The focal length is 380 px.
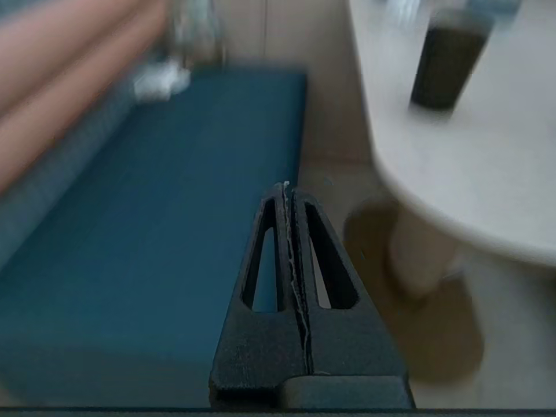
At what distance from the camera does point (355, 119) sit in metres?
1.629

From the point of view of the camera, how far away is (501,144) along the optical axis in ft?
1.678

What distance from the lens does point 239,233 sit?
0.746 meters

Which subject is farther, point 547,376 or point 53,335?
point 547,376

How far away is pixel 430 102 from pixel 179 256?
0.483 meters

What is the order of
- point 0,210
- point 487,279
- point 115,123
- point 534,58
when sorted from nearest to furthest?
point 0,210 < point 534,58 < point 115,123 < point 487,279

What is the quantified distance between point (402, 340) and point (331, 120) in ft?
3.096

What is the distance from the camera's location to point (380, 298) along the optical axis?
122.7 centimetres

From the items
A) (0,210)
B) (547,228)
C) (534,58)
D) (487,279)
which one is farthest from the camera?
(487,279)

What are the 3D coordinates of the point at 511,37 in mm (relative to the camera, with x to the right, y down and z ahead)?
(489, -360, 838)

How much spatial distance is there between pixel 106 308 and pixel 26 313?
12.6 centimetres

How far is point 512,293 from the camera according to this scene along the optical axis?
133.3 centimetres

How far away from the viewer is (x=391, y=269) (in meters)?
1.243

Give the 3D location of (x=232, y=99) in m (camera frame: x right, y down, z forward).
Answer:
(-0.145, -0.340, 1.182)

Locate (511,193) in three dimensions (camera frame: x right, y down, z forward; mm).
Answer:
(254, -17, 432)

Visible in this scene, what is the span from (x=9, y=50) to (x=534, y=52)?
956 mm

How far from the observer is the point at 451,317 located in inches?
47.69

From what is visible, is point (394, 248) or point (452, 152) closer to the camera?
point (452, 152)

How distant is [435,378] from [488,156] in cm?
80.1

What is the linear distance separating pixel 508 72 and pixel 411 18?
24.9 centimetres

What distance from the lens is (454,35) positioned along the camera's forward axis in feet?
1.577

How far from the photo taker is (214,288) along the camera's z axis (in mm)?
643

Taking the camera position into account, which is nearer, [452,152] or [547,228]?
[547,228]
